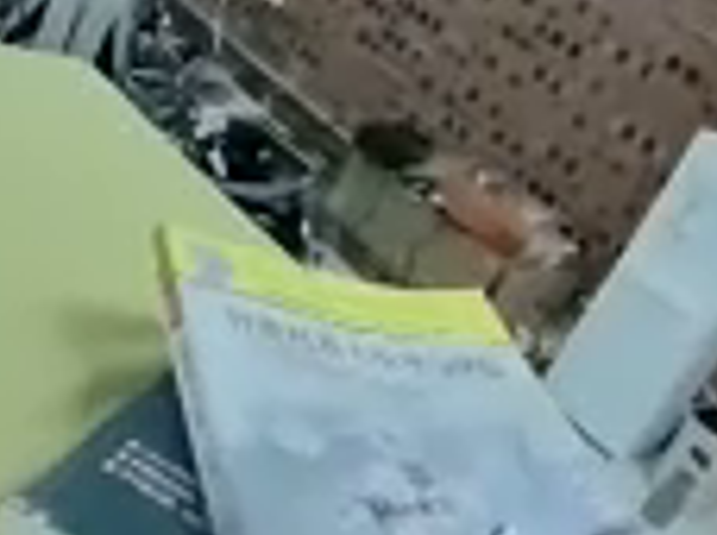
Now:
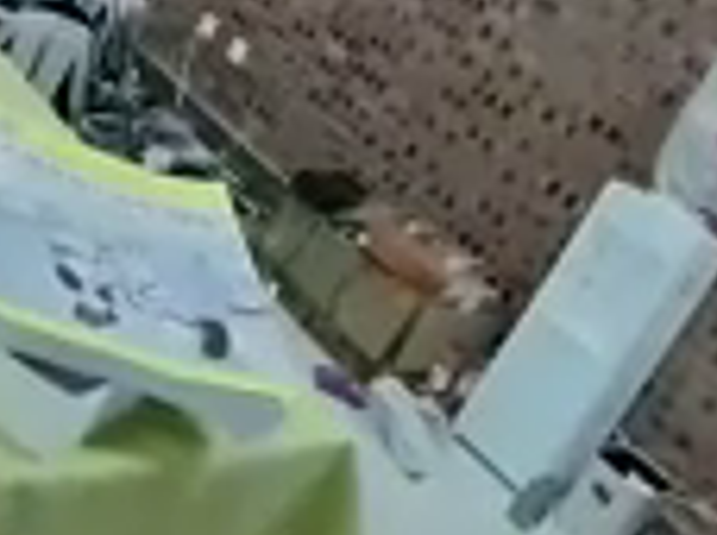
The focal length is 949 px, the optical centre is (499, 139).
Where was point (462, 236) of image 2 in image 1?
[532, 185]
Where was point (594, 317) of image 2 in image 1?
[687, 275]
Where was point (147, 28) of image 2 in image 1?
out of view
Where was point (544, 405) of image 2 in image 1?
[637, 367]
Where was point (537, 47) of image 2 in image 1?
out of view
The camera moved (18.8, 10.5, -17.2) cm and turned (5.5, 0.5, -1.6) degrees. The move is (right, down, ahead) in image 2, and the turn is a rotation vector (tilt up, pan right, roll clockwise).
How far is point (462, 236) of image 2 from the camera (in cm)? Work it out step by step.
In image 1: (532, 185)
Lens distortion: small
Without the rotation = (532, 185) rotated by (-5.5, -0.5, 1.6) degrees = (521, 278)
Shift in x = 521 - 462 = 59 px
Pixels from centre = 521 - 499 = 22 px
Depth = (focal length × move right - pixels from centre × move ahead) / shift = (949 × 18.8 - 22 × (-17.2)) / 59 = (17841.2 - (-378.4)) / 59 = 18219.6 / 59 = 308.8 cm
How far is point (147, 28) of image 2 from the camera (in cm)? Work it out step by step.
In image 1: out of view, so can't triangulate
Depth ≈ 409.3 cm
